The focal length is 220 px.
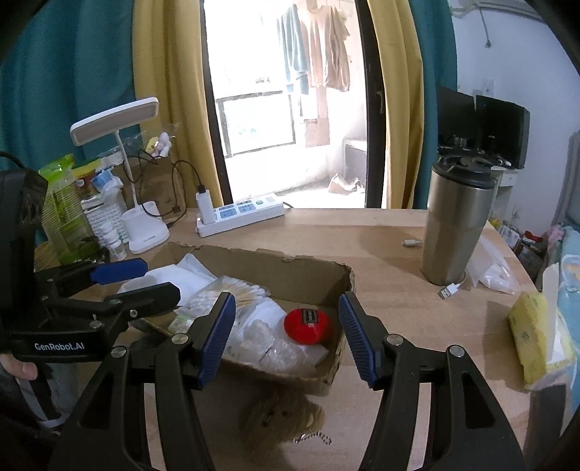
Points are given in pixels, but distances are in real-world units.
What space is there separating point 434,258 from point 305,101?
2347 mm

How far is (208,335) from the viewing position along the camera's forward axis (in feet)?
0.265

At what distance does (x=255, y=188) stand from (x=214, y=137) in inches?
69.08

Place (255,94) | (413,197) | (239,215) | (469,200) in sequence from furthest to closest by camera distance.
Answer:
(255,94)
(413,197)
(239,215)
(469,200)

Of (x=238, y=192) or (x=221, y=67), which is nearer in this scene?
(x=221, y=67)

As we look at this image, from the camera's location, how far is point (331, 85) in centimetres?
133.3

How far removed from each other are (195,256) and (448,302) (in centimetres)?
35.2

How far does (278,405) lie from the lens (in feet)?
0.476

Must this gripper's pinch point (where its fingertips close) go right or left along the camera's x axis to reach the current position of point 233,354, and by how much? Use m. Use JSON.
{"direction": "left", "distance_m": 0.050}

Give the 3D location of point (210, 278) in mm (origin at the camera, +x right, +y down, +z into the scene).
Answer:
(-103, 56, 287)

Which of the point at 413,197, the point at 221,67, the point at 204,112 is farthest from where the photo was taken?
the point at 221,67

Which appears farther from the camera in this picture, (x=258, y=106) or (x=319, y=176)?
(x=319, y=176)

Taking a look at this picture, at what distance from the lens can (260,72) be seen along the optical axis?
1601 millimetres

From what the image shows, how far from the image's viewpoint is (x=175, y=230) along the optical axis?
47.9 centimetres

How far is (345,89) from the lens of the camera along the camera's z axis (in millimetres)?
1285

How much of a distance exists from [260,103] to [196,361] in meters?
2.415

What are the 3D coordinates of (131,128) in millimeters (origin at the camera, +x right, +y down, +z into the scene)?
(-498, -349, 523)

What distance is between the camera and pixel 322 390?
0.493ft

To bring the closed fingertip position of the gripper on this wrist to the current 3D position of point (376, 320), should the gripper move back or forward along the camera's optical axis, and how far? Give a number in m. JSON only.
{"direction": "back", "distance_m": 0.039}

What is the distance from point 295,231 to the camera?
42.4 cm

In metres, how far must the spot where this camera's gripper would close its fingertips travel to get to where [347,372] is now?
0.130

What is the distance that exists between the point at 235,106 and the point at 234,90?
0.209 meters

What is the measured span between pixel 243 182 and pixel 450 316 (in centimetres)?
235.8

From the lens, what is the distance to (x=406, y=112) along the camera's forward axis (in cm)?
69.3

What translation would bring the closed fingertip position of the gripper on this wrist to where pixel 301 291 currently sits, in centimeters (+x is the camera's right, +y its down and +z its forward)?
(1.6, 2.9, 13.1)

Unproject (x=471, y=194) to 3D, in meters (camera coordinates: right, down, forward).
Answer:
(0.197, -0.046, 0.175)

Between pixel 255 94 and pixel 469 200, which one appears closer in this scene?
pixel 469 200
